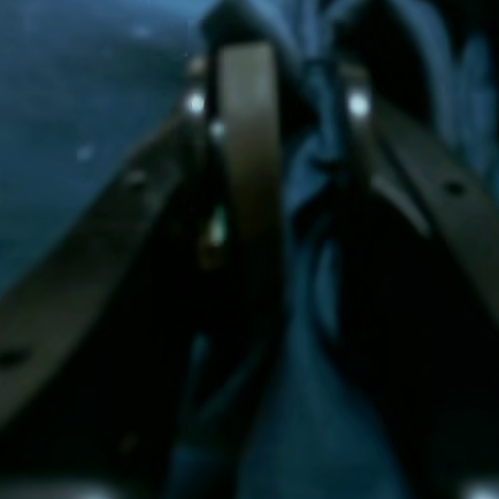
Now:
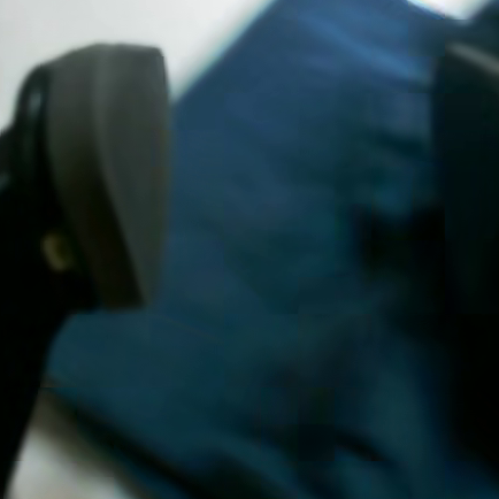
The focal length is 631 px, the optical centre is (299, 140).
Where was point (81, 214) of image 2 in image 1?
on the gripper
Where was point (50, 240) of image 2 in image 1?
on the gripper
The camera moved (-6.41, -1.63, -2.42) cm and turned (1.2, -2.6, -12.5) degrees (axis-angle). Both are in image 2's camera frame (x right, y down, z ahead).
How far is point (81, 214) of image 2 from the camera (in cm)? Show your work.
Match in image 1: it moves with the camera, so can't triangulate
Estimated depth ≈ 8.0 cm
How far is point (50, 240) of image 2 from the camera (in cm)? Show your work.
Match in image 1: it moves with the camera, so can't triangulate
Estimated depth ≈ 8.2 cm
